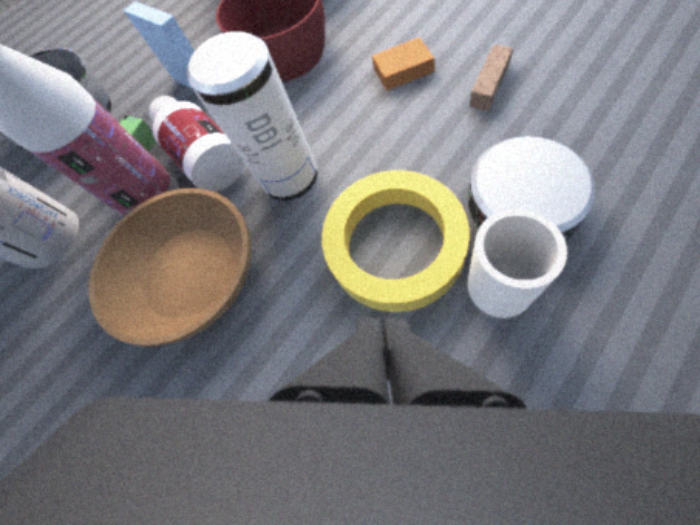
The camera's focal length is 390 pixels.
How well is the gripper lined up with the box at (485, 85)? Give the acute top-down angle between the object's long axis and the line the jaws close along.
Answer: Approximately 66°.
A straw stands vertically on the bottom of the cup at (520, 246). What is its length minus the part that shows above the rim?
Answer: Approximately 6.5 cm.
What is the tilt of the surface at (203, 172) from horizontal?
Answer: Approximately 90°.
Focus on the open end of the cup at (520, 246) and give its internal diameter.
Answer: Approximately 4.1 cm.
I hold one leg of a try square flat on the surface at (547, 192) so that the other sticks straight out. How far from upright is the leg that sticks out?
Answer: Approximately 0°.
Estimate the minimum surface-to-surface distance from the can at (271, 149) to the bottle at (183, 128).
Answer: Approximately 1.5 cm.
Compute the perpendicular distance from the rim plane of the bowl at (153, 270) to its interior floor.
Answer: Approximately 2.8 cm.
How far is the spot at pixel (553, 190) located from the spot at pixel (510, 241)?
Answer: Approximately 5.2 cm.
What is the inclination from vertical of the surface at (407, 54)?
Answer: Approximately 90°.
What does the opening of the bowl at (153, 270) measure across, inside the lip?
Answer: Approximately 11.9 cm.
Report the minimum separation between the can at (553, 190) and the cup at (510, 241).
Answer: Approximately 0.6 cm.
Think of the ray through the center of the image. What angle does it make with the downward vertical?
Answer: Approximately 24°.
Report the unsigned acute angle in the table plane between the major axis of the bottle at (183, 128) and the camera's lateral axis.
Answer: Approximately 48°.
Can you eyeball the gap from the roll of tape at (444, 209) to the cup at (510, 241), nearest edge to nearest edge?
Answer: Approximately 0.6 cm.
